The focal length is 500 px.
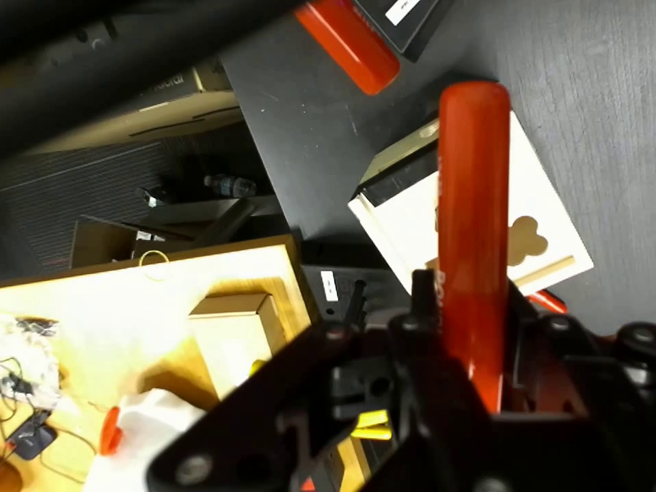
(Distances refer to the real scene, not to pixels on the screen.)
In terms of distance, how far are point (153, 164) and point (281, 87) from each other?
1.10 metres

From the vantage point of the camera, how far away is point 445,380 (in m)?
0.10

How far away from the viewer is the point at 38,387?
748mm

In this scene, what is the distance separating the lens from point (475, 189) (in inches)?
5.41

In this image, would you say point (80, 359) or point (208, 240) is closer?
point (80, 359)

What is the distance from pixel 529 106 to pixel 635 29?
0.11m

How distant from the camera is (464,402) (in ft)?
0.29

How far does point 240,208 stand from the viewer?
4.378ft

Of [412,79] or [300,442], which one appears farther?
[412,79]

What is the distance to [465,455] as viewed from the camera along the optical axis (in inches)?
2.92

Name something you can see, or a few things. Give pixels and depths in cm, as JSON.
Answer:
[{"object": "red T-handle", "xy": [474, 204], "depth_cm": 13.8}]

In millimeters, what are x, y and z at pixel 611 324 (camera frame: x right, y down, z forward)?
(322, 90, 547)

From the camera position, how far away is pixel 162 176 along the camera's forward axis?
152.9 centimetres

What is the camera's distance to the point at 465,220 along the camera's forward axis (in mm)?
139

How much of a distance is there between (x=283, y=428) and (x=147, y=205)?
1.59 m

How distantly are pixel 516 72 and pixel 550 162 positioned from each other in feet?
0.32

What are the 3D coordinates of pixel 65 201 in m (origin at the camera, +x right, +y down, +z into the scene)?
(-0.818, -0.138, 1.637)

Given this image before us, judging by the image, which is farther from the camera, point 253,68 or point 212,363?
point 212,363
